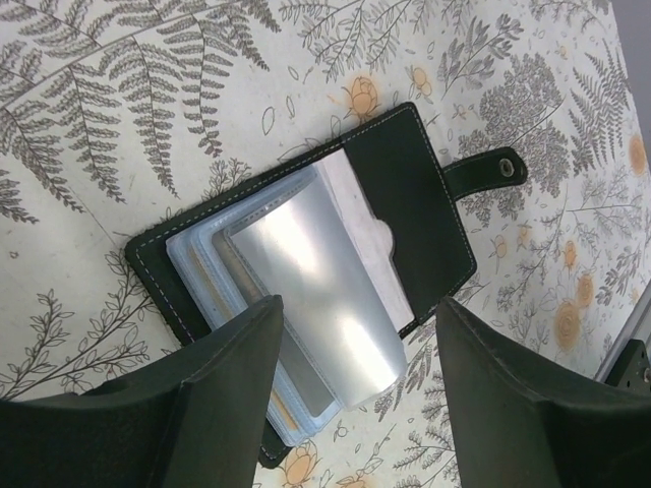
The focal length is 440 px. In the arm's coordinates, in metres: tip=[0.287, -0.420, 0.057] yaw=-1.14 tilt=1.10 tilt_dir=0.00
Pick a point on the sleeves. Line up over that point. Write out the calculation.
Sleeves: pixel (320, 273)
Where the gripper would land: (312, 300)
Offset right in the picture: about 0.003 m
Offset up in the picture: about 0.011 m
Picture right, in the arm's axes = (cos(yaw), sin(yaw)) = (cos(-1.14), sin(-1.14)) = (0.418, -0.909)
Picture up, in the arm's axes = (-sin(yaw), cos(yaw)) = (0.909, 0.418)
Move = offset right * picture right + offset up * picture up = 0.003 * (0.418, -0.909) + 0.011 * (0.909, 0.418) = (0.011, 0.002) m
Goal = tip + move = (0.287, -0.420) + (0.011, 0.002) = (0.298, -0.418) m
Distance to move = sqrt(0.011^2 + 0.002^2) = 0.011 m
Lined up before the move (within 0.02 m)? 0.011 < 0.02, so yes
